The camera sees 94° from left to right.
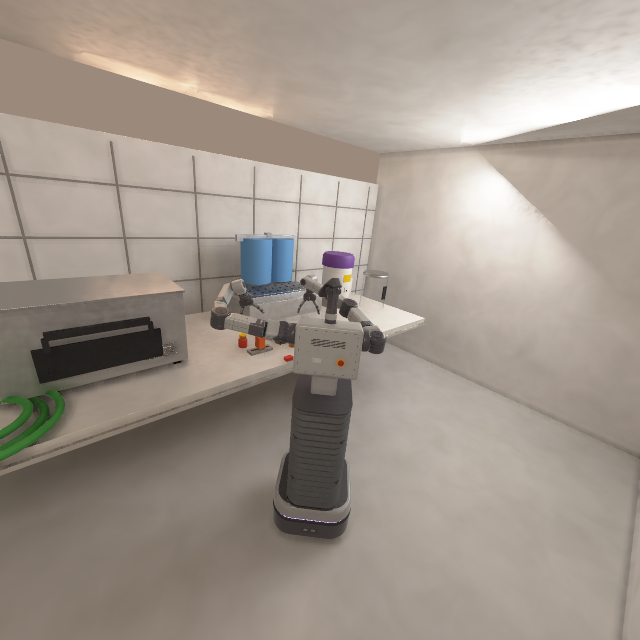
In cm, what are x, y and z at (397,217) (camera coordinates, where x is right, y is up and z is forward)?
(107.4, 142.1, 409.9)

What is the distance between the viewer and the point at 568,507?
2152mm

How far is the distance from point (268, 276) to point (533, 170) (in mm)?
2796

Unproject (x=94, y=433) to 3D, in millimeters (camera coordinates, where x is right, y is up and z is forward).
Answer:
(-1047, -527, 1373)

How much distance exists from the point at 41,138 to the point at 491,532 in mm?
3949

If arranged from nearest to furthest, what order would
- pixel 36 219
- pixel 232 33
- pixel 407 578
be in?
pixel 232 33, pixel 407 578, pixel 36 219

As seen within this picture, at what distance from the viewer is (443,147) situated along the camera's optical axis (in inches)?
135.94

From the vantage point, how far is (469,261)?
349.0 centimetres

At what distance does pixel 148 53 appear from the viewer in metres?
1.783

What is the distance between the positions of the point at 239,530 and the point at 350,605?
731 millimetres

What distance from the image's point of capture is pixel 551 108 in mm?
2042

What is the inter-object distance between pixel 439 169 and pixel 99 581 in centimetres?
455.2

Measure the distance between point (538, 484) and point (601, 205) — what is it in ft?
7.961

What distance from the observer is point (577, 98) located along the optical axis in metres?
1.851

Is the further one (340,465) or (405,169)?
(405,169)

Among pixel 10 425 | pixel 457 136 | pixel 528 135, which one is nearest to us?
pixel 10 425

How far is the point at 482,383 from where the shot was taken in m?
3.625

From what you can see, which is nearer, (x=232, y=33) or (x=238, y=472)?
(x=232, y=33)

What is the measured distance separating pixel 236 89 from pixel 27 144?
1.447 metres

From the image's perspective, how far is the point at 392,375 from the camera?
3.690 metres

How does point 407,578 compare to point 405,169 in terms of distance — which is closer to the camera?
point 407,578

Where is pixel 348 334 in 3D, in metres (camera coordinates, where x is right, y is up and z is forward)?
(0.144, -0.073, 1.494)

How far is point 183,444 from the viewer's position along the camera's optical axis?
2385mm
